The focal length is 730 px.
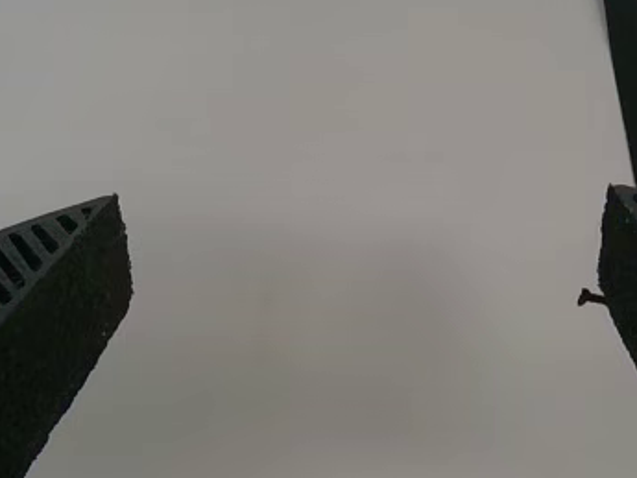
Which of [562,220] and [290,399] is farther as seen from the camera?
[562,220]

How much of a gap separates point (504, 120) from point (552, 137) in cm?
2.6

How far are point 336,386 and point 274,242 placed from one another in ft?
0.252

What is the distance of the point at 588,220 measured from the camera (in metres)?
0.324

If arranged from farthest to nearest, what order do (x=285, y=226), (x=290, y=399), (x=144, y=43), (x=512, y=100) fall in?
(x=144, y=43) > (x=512, y=100) > (x=285, y=226) > (x=290, y=399)

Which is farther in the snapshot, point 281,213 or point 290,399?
point 281,213

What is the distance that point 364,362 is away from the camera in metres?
0.295

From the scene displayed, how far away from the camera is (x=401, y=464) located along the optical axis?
0.886 feet

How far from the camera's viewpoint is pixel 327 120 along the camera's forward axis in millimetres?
376

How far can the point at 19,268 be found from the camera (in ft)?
0.338

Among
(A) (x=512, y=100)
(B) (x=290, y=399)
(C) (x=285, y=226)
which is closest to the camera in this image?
(B) (x=290, y=399)

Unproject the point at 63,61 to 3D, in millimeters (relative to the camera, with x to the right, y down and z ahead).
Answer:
(-141, -100, 423)

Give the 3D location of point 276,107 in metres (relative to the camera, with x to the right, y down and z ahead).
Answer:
(-0.021, -0.069, 0.385)

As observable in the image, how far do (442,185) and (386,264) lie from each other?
0.171 ft

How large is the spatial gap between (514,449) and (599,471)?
32 mm

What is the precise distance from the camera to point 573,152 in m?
0.348

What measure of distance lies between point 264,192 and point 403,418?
13.0 cm

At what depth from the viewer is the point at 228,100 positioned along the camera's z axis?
39.2 cm

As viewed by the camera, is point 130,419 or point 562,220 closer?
point 130,419

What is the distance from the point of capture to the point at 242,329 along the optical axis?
1.020 feet

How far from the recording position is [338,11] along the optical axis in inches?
16.82

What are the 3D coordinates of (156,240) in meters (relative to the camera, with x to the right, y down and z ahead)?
(-0.073, 0.001, 0.343)

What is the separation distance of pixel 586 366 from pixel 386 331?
0.082m
